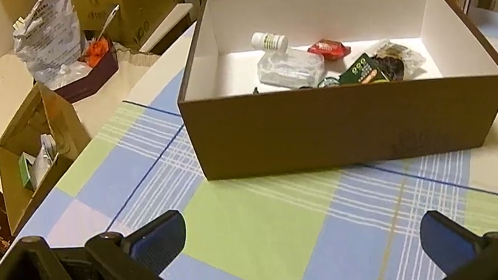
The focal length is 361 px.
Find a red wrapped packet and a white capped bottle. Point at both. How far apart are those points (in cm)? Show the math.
Red wrapped packet: at (327, 48), depth ≈ 50.3 cm
White capped bottle: at (269, 41), depth ≈ 48.7 cm
Offset across the image ≈ 8.2 cm
Depth offset = 50.3 - 48.7 = 1.6 cm
Total distance = √(offset across the image² + depth offset²) = √(8.2² + 1.6²) = 8.4 cm
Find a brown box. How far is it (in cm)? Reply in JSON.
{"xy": [344, 128], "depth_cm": 35.6}
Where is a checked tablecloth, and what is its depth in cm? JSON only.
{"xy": [290, 233], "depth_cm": 34.8}
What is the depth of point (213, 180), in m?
0.397
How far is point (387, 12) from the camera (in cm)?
53.3
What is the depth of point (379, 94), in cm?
32.8
